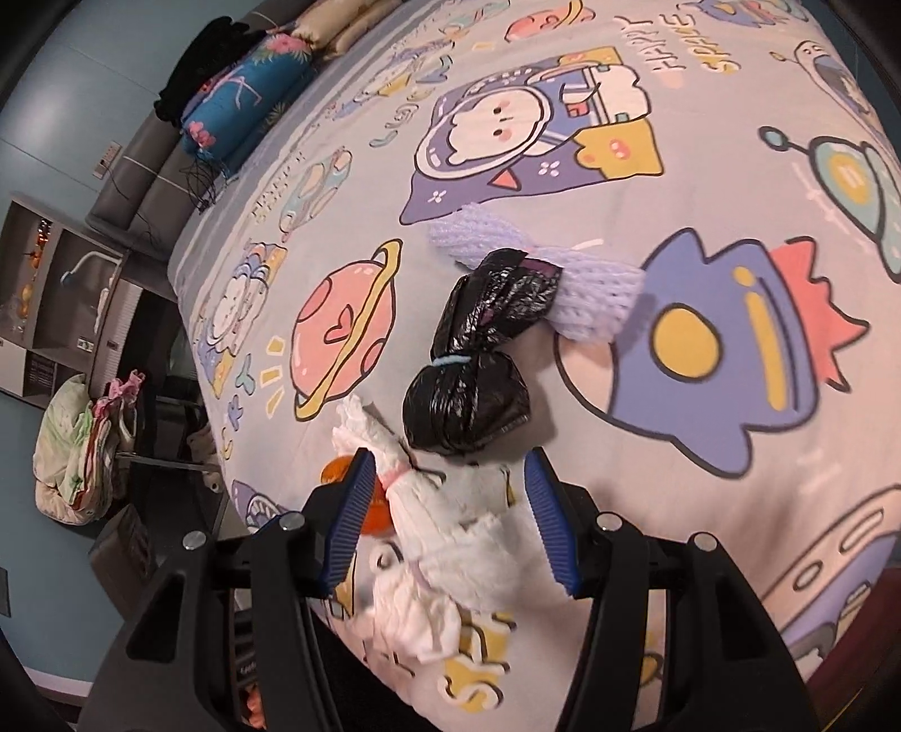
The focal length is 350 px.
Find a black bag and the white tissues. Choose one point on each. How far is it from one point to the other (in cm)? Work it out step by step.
Black bag: pixel (477, 371), depth: about 17.6 cm
White tissues: pixel (438, 540), depth: about 18.7 cm
Difference across the image: about 10.3 cm
Depth difference = 18.7 - 17.6 = 1.1 cm
Distance = sqrt(difference across the image^2 + depth difference^2) = sqrt(10.3^2 + 1.1^2) = 10.4 cm
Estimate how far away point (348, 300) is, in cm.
32.7
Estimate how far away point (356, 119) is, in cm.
50.1
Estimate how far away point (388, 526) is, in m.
0.216
